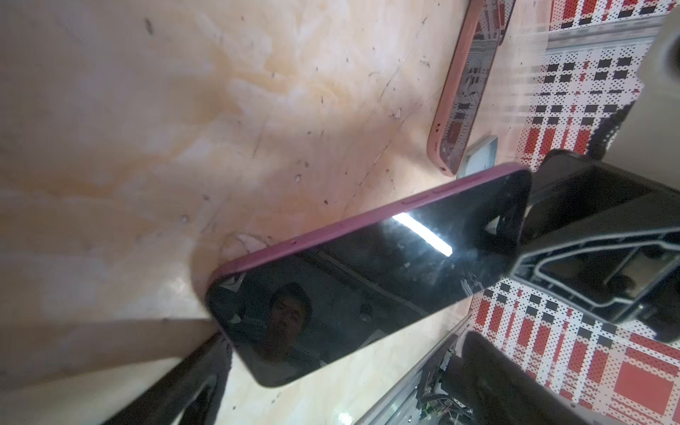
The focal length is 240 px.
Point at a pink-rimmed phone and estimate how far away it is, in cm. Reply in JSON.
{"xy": [305, 300], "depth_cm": 9.5}
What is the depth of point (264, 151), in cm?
9.1
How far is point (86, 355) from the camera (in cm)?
6.5
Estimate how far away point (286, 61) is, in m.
0.090
